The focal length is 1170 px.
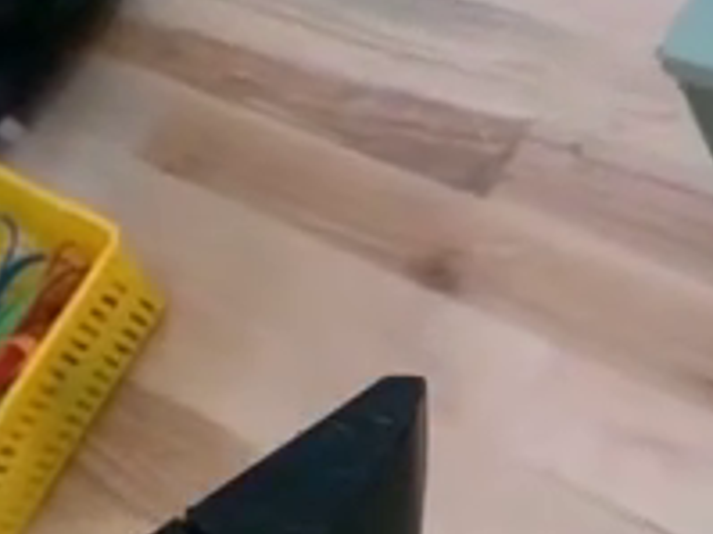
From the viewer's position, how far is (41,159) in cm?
62.2

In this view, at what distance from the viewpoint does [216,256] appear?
1.765 ft

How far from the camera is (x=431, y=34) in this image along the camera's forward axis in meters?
0.534

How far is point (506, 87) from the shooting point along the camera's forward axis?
19.72 inches

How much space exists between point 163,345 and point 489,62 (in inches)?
7.47

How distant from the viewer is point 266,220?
53.3 cm

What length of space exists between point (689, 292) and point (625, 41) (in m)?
0.122

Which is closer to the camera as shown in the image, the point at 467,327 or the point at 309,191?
the point at 467,327

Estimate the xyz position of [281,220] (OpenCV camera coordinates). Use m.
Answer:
(-0.031, -0.021, 0.528)

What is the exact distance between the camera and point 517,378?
1.442 ft

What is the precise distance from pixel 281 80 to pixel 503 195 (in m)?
0.143

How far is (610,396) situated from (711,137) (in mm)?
116

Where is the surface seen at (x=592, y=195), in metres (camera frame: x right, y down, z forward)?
(0.095, -0.029, 0.457)

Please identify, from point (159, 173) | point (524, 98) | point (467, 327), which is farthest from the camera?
point (159, 173)

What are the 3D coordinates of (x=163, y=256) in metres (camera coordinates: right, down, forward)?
(-0.086, -0.006, 0.553)

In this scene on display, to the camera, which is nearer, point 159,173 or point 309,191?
point 309,191

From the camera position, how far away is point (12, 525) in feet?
1.670

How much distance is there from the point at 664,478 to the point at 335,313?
160 mm

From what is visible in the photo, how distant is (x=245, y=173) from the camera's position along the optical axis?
21.67 inches

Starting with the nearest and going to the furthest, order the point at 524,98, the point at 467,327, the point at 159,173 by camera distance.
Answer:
1. the point at 467,327
2. the point at 524,98
3. the point at 159,173

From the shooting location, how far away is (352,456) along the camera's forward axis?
3.45 inches

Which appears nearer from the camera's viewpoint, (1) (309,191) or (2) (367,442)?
(2) (367,442)

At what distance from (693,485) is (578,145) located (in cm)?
15.1
